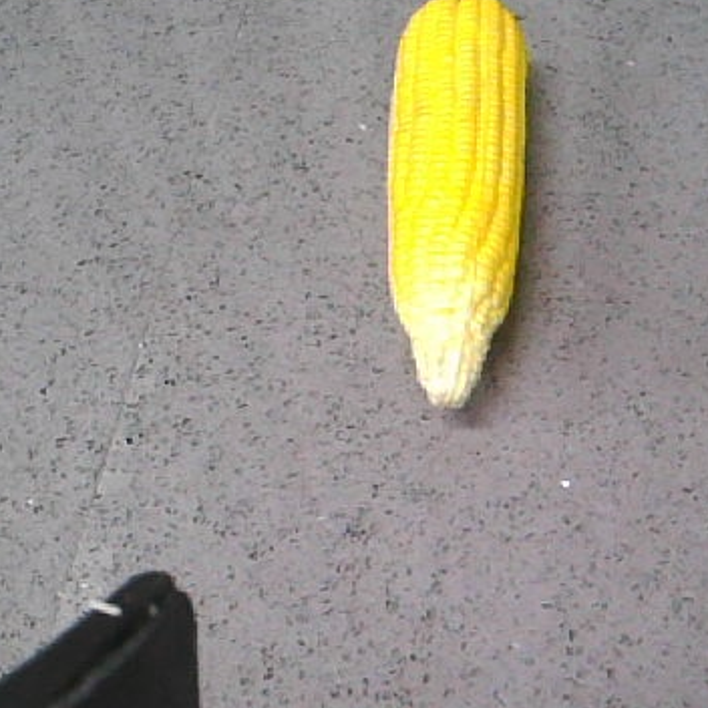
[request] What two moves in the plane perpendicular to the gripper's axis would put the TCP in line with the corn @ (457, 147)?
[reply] left by 9 millimeters, up by 22 millimeters
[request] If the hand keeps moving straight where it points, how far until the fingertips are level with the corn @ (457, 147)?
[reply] 246 millimeters
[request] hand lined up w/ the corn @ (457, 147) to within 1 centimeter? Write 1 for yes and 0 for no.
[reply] 0
